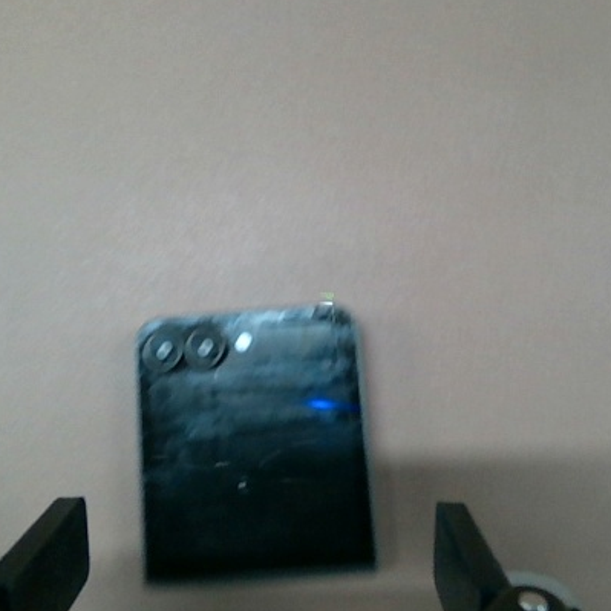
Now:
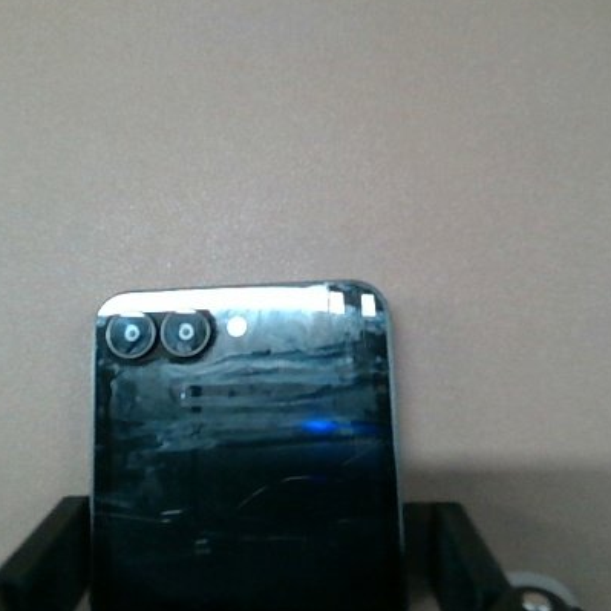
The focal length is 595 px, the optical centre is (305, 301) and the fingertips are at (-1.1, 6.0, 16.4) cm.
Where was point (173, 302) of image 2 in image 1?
[195, 323]
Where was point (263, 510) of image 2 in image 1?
[267, 481]
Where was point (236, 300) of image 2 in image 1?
[243, 319]
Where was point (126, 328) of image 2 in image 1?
[160, 347]
